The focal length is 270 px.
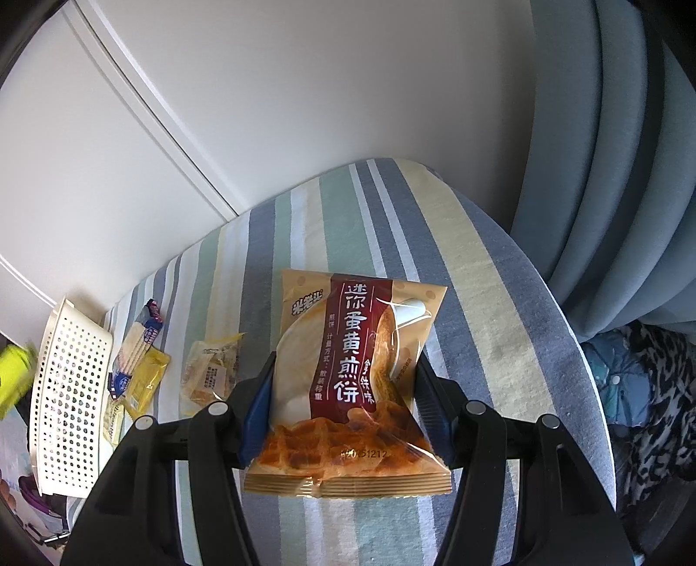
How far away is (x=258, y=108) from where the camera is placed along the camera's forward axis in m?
0.19

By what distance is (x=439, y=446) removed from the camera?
71mm

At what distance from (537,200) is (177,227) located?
0.40 meters

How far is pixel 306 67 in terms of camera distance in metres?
0.17

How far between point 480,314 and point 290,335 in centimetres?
9.8

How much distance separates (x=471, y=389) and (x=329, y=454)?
7.8 centimetres

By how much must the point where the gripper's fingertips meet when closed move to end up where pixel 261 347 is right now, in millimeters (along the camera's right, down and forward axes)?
(-59, 5, 44)

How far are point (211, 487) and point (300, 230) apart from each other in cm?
19.9

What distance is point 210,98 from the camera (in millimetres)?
170

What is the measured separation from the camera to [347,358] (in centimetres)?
9.0

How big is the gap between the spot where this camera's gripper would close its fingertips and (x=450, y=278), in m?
0.07

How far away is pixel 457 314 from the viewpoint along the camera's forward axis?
13.7cm

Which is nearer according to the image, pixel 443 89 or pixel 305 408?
pixel 305 408

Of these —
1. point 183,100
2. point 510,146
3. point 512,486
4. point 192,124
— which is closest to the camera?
point 512,486

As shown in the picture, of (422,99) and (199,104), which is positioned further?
(422,99)

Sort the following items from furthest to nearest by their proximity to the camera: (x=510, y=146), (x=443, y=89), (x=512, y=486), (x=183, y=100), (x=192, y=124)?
(x=510, y=146), (x=443, y=89), (x=192, y=124), (x=183, y=100), (x=512, y=486)

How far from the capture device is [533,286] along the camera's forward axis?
124mm

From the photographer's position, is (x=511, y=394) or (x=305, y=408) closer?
(x=305, y=408)

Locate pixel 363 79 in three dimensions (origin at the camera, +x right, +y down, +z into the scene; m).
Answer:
(0.016, -0.188, 0.190)

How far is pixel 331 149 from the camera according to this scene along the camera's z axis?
24.4cm

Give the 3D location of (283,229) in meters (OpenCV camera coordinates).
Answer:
(-0.055, -0.050, 0.227)

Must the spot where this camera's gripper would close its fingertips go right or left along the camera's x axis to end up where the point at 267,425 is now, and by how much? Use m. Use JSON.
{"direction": "left", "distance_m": 0.030}

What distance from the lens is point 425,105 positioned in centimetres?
21.8

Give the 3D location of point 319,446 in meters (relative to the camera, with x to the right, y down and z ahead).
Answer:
(-0.009, 0.051, 0.076)

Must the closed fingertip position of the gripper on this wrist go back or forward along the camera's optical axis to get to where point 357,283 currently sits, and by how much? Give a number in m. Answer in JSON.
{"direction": "back", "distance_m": 0.023}

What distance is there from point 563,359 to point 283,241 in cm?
21.5

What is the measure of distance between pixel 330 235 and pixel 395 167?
8.8 centimetres
